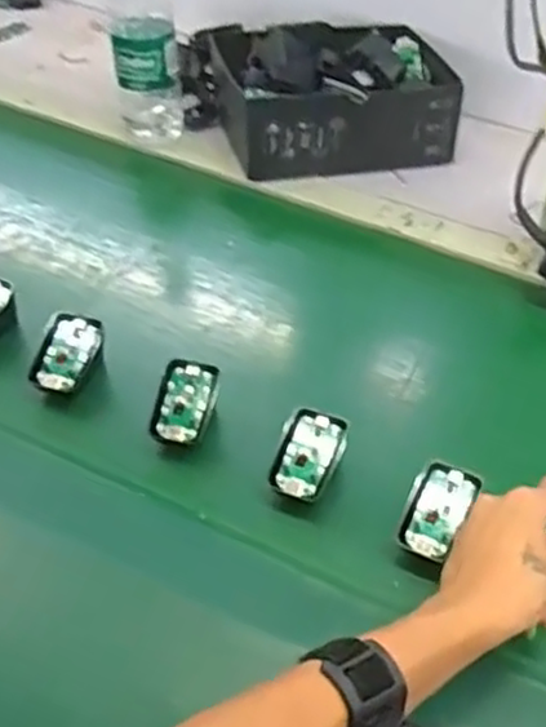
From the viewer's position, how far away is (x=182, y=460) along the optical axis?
657 millimetres

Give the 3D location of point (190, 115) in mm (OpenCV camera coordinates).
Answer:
(-92, -283, 1019)

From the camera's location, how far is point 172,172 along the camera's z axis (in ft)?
3.449

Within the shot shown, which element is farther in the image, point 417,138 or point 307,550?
point 417,138

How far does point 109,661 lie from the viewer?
63.5cm

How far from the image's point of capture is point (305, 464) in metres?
0.614

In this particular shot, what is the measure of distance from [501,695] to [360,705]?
0.170 metres

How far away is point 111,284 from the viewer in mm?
804

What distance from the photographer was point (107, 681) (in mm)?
630

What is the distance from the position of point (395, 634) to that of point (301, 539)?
0.221m

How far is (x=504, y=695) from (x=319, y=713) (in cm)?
19.2

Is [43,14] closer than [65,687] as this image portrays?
No

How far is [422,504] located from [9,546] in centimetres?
29.9

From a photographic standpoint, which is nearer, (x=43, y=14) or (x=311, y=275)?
(x=311, y=275)

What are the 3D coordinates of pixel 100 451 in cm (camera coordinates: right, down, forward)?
(-13.8, 7.2, 69.9)

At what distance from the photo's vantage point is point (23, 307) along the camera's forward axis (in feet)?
2.488

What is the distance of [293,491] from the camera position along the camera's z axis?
0.599 m

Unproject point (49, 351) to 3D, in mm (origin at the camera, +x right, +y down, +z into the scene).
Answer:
(-175, -8, 696)

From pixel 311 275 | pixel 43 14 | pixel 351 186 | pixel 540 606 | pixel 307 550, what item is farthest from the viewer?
pixel 43 14

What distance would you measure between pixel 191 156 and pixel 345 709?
2.433 ft

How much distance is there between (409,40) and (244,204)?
27.8cm

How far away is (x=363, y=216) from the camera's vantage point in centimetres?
90.9

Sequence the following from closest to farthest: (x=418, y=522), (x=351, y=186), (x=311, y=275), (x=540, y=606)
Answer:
(x=540, y=606) < (x=418, y=522) < (x=351, y=186) < (x=311, y=275)
